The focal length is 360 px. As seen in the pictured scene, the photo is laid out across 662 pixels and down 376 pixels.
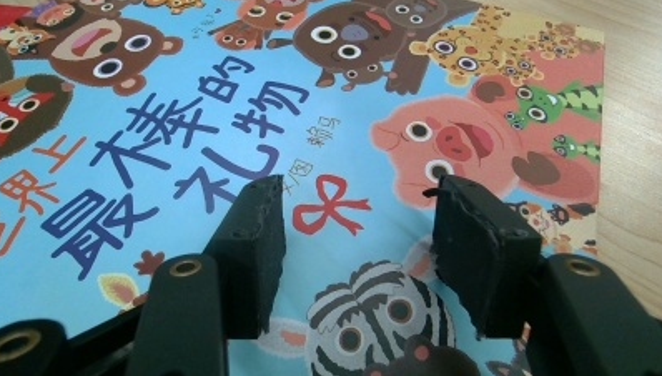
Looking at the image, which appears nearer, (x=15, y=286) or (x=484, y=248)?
(x=484, y=248)

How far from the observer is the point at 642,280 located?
12.5cm

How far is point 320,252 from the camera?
0.109 m

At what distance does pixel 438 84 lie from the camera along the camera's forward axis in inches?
5.72

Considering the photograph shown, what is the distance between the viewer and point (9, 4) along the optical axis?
0.212 m

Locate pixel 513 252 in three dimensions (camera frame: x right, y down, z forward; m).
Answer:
(0.033, 0.012, 0.066)

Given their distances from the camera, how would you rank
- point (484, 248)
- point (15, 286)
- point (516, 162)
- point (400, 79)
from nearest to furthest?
point (484, 248)
point (15, 286)
point (516, 162)
point (400, 79)

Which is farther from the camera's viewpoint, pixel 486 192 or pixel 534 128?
pixel 534 128

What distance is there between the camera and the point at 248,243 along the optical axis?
0.068m

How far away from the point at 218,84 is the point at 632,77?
198 millimetres

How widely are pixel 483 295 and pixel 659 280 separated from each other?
9.9cm

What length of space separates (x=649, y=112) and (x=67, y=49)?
0.265 metres

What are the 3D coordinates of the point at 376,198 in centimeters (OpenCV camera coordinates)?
(1.5, 0.3, 11.8)

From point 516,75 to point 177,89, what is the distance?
138 mm

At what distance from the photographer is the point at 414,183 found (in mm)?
121

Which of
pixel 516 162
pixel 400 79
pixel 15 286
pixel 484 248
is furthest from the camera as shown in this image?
pixel 400 79

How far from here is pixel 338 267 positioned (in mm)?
106

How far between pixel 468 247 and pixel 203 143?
3.78 inches

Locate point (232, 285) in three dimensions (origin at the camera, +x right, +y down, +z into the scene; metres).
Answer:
(-0.019, 0.019, 0.070)

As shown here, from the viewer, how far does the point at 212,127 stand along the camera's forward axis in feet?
0.438

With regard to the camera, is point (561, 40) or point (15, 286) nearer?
point (15, 286)

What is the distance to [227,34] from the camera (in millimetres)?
162

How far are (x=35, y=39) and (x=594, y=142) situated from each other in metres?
0.237
